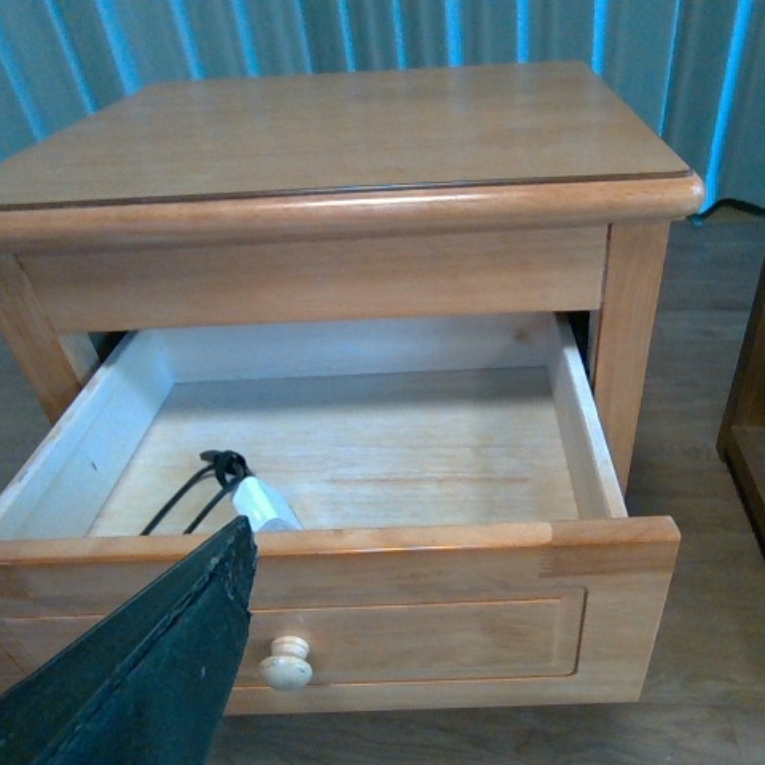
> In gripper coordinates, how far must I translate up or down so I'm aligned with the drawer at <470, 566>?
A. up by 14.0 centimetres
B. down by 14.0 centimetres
B.
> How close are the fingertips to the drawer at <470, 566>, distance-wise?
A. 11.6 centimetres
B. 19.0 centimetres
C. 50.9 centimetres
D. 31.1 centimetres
B.
